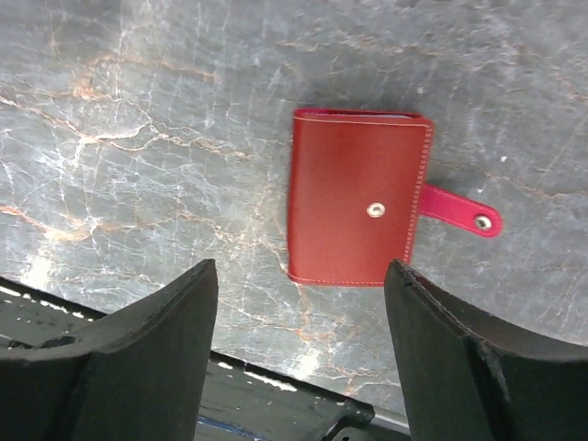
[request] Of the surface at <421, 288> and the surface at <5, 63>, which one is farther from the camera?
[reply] the surface at <5, 63>
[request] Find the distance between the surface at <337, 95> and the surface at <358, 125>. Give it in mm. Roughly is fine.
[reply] 26 millimeters
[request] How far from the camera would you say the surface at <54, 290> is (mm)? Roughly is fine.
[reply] 260 millimeters
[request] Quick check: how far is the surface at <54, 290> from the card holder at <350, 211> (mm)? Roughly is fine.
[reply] 197 millimeters
